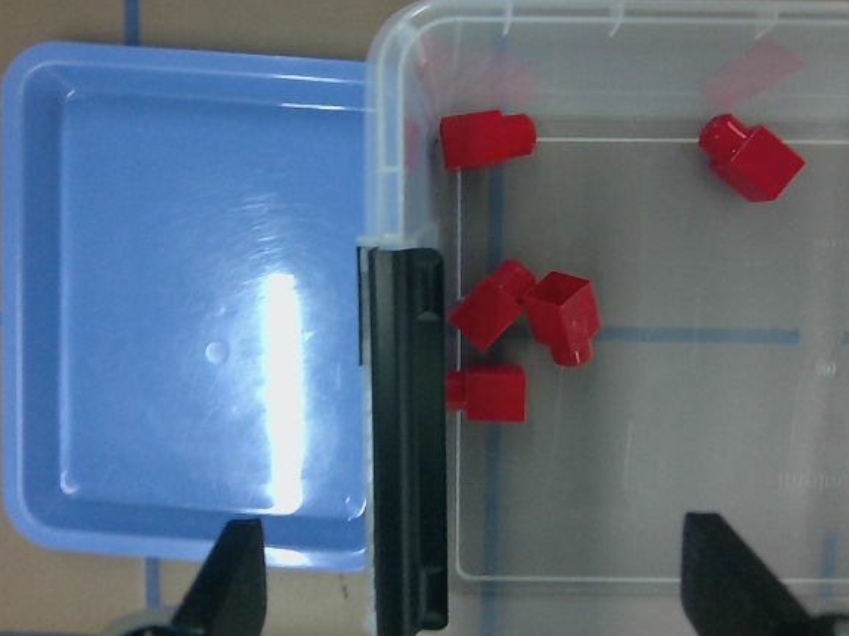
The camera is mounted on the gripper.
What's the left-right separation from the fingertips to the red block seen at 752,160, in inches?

Right 7.5 in

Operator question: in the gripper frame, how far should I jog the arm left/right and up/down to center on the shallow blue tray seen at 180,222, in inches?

Left 6.8 in, up 2.6 in

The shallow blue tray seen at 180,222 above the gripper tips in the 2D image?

Yes

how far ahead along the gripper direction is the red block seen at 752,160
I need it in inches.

10.7 in

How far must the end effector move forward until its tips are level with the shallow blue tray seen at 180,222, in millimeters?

310 mm

